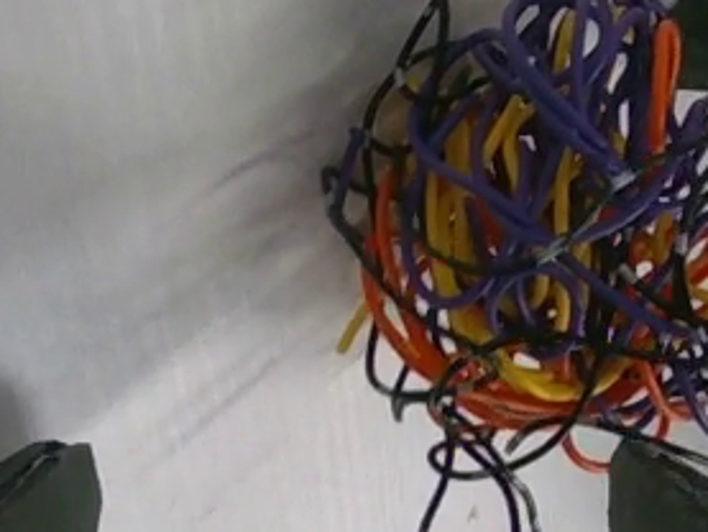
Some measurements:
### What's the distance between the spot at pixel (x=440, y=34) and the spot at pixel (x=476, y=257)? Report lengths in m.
0.045

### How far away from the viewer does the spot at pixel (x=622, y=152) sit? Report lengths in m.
0.173

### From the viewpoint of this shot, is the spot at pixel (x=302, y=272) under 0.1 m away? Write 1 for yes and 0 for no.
0

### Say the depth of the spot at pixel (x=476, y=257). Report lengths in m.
0.174

